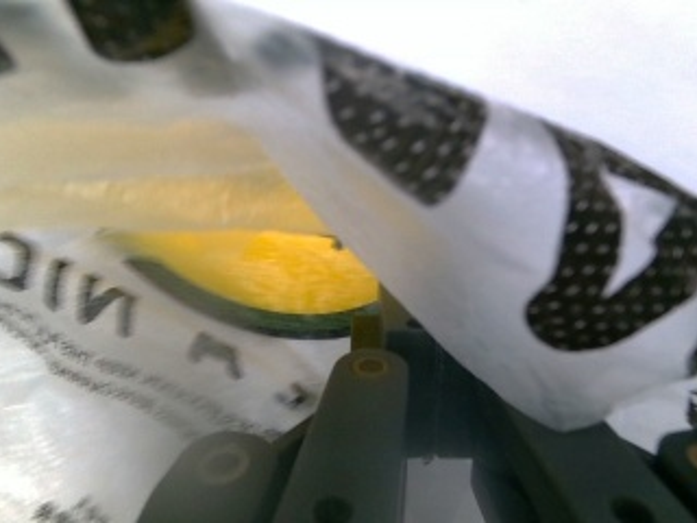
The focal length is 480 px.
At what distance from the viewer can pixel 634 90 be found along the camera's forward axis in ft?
0.381

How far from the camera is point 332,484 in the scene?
0.166 feet

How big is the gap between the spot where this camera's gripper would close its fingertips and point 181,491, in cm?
7.1

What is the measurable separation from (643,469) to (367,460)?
0.099 feet

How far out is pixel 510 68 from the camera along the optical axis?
0.122m

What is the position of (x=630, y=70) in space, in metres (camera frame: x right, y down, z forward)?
(0.072, -0.049, 0.117)

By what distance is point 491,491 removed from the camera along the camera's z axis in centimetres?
6.8

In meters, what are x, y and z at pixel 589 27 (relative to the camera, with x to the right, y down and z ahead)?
(0.062, -0.061, 0.118)

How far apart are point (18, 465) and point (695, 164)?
7.09 inches

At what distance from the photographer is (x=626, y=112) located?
0.116m

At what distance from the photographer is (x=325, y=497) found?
0.049 m

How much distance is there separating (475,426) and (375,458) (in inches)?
1.12

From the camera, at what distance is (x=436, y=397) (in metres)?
0.080

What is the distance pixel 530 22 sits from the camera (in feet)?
0.395

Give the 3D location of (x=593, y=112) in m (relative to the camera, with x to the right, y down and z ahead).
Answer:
(0.063, -0.038, 0.118)

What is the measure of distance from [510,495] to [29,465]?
11.5 centimetres

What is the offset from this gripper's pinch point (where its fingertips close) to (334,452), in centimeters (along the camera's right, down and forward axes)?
(-1.7, 1.6, -5.7)

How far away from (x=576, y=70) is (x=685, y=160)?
3.5cm

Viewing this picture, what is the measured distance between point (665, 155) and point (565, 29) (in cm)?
4.1

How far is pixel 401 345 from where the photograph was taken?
80 millimetres
